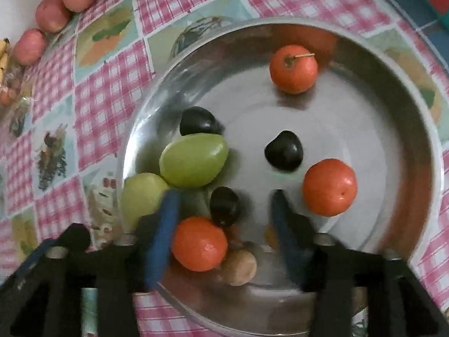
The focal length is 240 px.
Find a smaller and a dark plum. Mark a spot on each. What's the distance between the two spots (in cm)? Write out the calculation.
Smaller: at (143, 198), depth ≈ 14.1 cm
Dark plum: at (224, 204), depth ≈ 14.6 cm
Difference across the image ≈ 5.2 cm
Depth difference = 14.6 − 14.1 = 0.5 cm
Total distance = √(difference across the image² + depth difference²) = √(5.2² + 0.5²) = 5.2 cm
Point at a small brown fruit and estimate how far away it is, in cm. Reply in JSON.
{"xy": [240, 267], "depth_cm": 13.5}
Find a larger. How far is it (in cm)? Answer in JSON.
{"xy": [194, 160], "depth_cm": 15.0}
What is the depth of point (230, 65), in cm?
18.9
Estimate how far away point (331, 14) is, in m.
0.184
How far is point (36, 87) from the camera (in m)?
0.315
